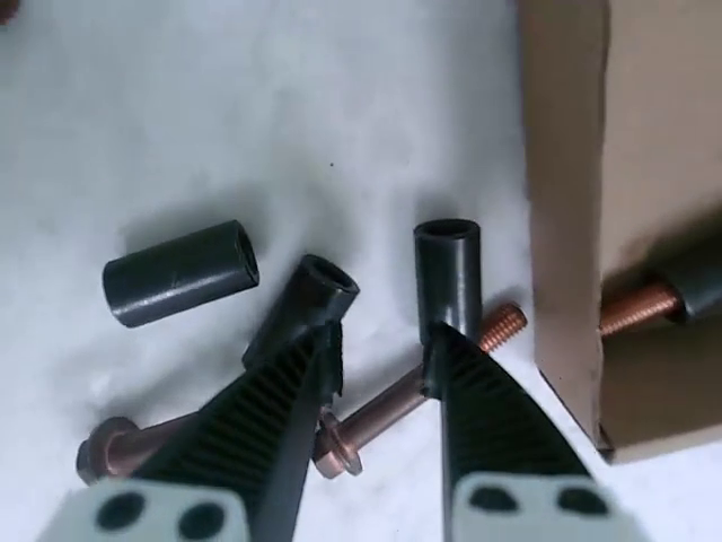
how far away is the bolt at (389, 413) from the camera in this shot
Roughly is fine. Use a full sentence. From the lens, the bolt at (389, 413) is about 16 centimeters away.
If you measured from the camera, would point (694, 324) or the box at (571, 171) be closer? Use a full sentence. Between point (694, 324) and the box at (571, 171), the one that comes first in depth is the box at (571, 171).
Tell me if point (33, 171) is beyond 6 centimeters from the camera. Yes
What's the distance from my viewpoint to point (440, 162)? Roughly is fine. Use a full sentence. From the lens, point (440, 162) is about 15 centimeters away.
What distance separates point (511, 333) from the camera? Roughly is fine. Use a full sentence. Looking through the camera, point (511, 333) is about 16 centimeters away.
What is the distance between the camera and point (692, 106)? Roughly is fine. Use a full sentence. The z-distance from the camera to point (692, 106) is 15 centimeters.
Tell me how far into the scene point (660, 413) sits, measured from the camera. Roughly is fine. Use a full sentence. Point (660, 413) is at a depth of 15 centimeters.
